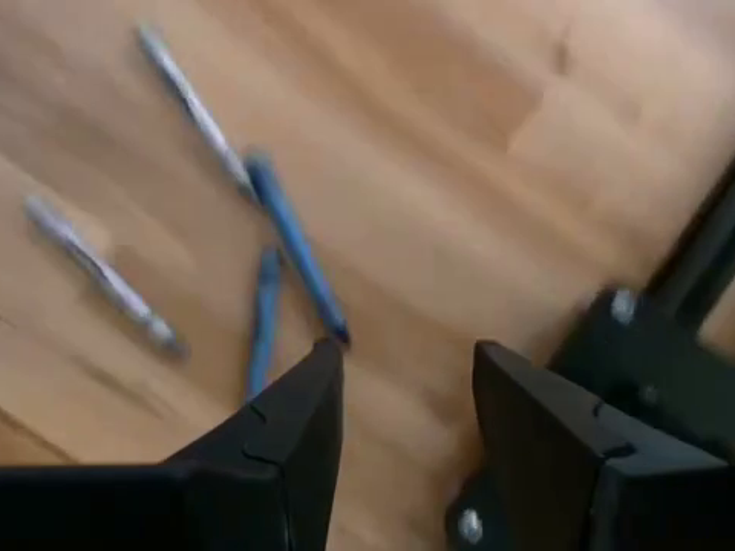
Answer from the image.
| fingertip centering move for the blue crayon at column 265, row 184 | Left 0.055 m, up 0.018 m |
| axial distance tip to the blue crayon at column 265, row 184 | 0.116 m |
